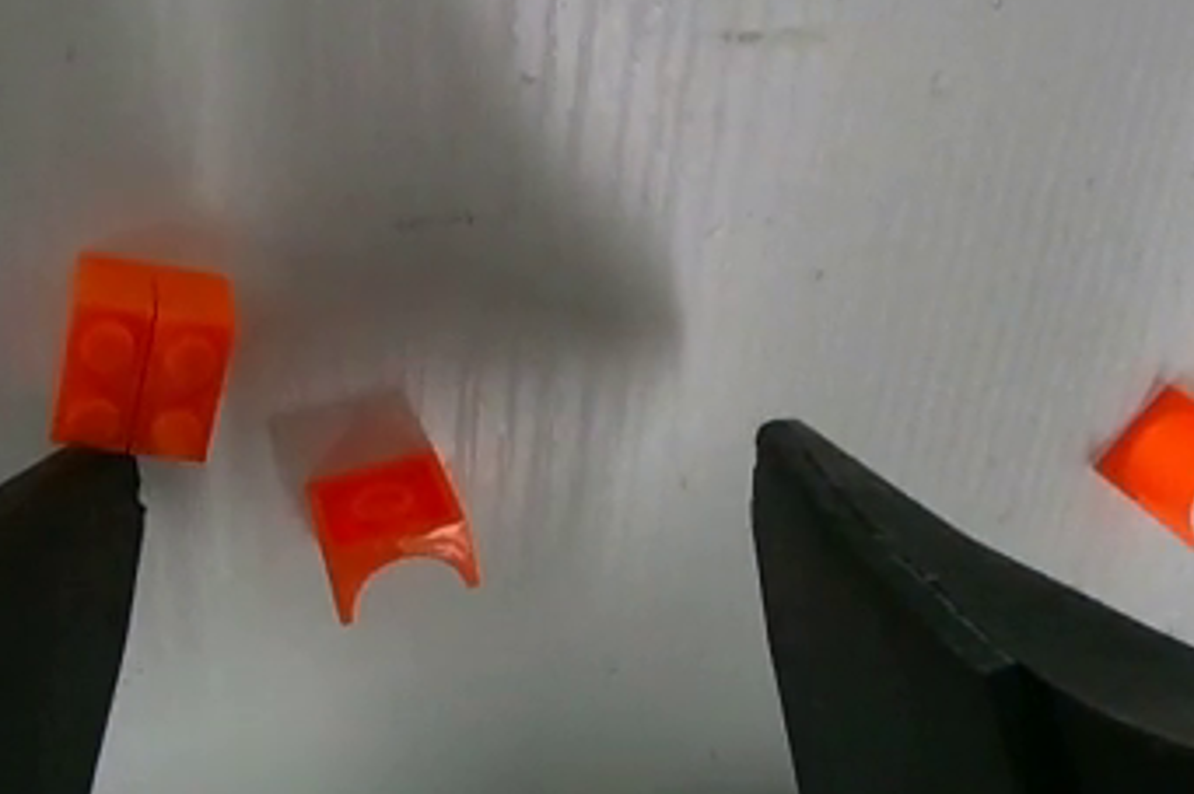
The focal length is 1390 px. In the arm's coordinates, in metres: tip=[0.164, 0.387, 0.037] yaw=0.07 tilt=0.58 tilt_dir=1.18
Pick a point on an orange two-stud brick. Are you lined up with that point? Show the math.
Orange two-stud brick: at (145, 355)
Spot straight below the gripper: (419, 414)
Offset right in the picture ~ -0.030 m
Offset up in the picture ~ 0.016 m
Picture right, in the arm's axes = (cos(yaw), sin(yaw)) = (cos(0.07), sin(0.07)) = (0.998, 0.070)
Picture up, in the arm's axes = (-sin(yaw), cos(yaw)) = (-0.070, 0.998)
Move = offset right * picture right + offset up * picture up = -0.030 * (0.998, 0.070) + 0.016 * (-0.070, 0.998) = (-0.031, 0.014) m
Goal = tip + move = (0.164, 0.387) + (-0.031, 0.014) = (0.133, 0.401) m
Distance to move = sqrt((-0.031)**2 + 0.014**2) = 0.034 m
Lined up (within 0.02 m)? 0.034 >= 0.02, so no
